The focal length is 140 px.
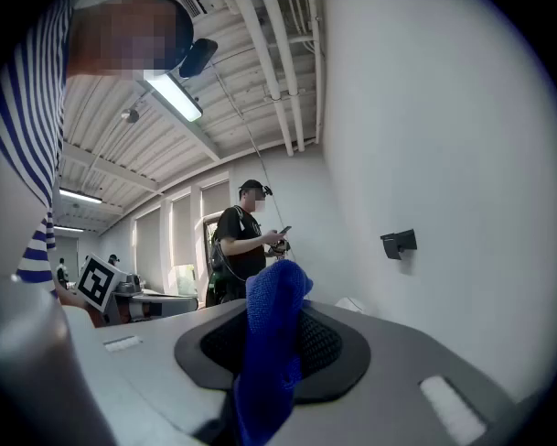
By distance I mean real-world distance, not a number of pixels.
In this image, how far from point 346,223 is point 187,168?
2.86 m

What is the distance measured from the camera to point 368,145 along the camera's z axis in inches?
30.67

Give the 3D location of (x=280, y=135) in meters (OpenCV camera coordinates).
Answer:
(0.036, -1.408, 2.029)

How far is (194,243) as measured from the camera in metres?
2.24

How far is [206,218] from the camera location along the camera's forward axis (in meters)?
2.46

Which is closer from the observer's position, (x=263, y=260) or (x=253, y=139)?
(x=263, y=260)

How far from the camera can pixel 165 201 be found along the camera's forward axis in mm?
2613

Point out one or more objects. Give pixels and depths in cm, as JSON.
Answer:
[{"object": "cloth", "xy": [270, 349], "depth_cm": 7.0}]

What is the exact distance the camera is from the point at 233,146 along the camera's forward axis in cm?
214.1

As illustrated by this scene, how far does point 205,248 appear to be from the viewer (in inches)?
94.22

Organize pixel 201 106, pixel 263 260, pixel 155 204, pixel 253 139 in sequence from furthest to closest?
pixel 155 204, pixel 253 139, pixel 201 106, pixel 263 260

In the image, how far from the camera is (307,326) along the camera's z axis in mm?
73

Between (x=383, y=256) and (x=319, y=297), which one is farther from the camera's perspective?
(x=319, y=297)

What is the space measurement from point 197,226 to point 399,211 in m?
2.79

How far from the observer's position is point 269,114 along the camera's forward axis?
171.8 cm

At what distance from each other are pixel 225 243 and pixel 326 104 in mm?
1762

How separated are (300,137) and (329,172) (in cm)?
64.5

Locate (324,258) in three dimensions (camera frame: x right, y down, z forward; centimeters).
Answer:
(57.6, 44.7, 166.2)
